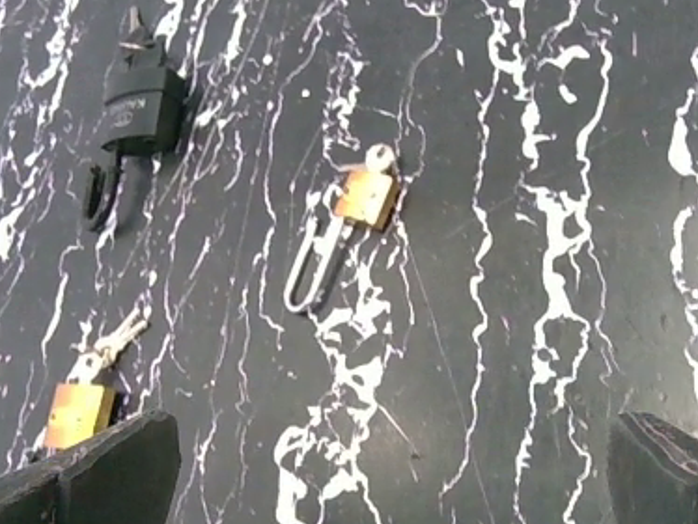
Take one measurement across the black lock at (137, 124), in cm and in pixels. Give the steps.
Real span: about 5.2 cm
Endpoints: (103, 118), (179, 132)
Span in the image = sqrt((179 - 103)^2 + (132 - 118)^2) = 77 px
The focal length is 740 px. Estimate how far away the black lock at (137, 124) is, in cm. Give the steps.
Depth = focal length * real span / span in the image = 740 * 5.2 / 77 = 50.0 cm
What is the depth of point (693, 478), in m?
0.10
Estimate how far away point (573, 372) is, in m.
0.30
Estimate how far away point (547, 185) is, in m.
0.33
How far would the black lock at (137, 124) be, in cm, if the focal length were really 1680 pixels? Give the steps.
Depth = focal length * real span / span in the image = 1680 * 5.2 / 77 = 113.5 cm
